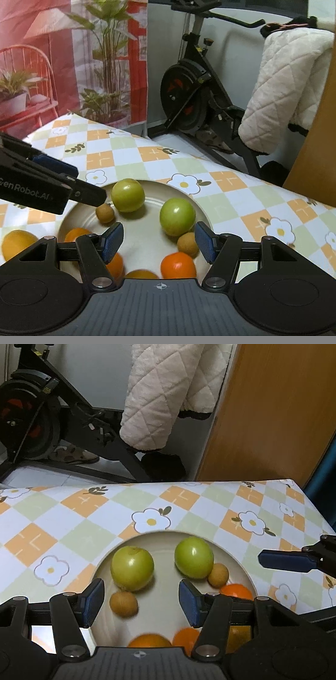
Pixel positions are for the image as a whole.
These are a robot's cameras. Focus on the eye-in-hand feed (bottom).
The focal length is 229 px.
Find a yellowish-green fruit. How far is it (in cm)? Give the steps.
Location: (132, 568)
Endpoints: (129, 591), (134, 546)
Size in pixels = √((134 - 129)² + (591 - 546)²) = 45 px
Actual size ≈ 4.7 cm
Distance = focal length · actual size / size in pixels = 229 · 4.7 / 45 = 23.9 cm
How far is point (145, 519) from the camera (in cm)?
33.9
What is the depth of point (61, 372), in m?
0.99
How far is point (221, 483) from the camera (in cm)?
44.3
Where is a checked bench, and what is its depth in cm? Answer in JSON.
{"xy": [23, 537], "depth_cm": 28.6}
